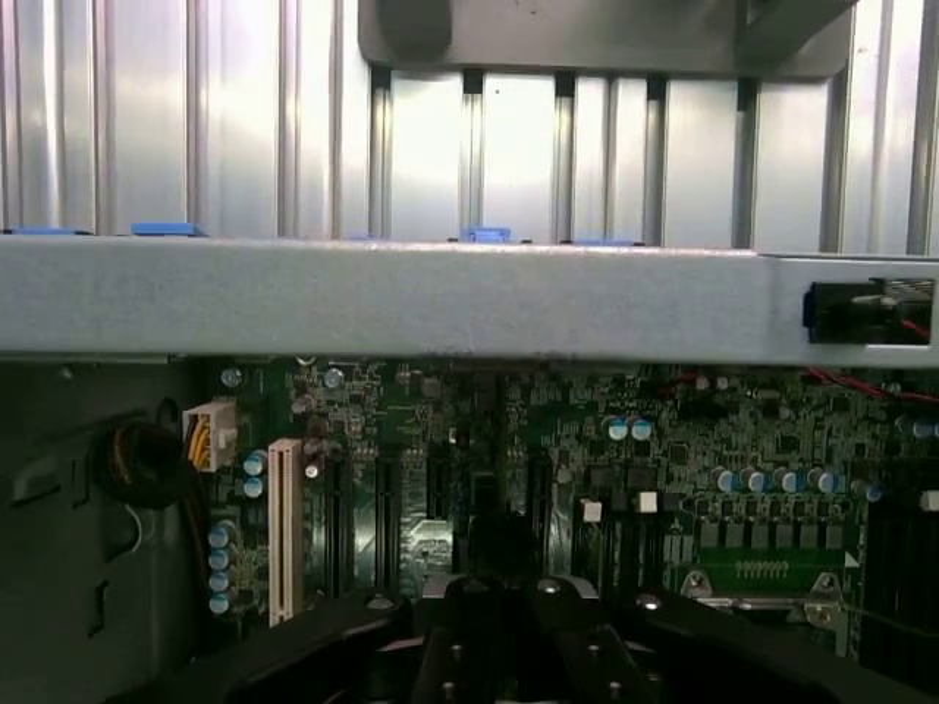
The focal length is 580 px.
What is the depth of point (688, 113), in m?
0.25
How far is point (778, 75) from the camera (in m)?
0.25
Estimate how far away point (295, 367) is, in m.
0.23
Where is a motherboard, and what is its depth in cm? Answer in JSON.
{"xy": [722, 484], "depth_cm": 23.2}
